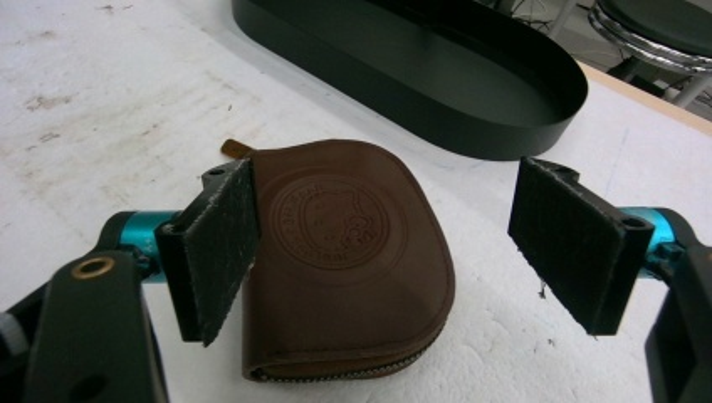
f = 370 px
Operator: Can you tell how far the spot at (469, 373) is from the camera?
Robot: The depth is 5.9 in.
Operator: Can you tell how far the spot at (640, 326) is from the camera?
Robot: The depth is 6.8 in.
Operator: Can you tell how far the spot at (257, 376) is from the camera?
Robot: The depth is 4.9 in.
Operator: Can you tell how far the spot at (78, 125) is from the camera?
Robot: The depth is 7.9 in.
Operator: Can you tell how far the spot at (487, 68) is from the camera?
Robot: The depth is 12.0 in.
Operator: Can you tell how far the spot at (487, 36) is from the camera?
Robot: The depth is 12.5 in.
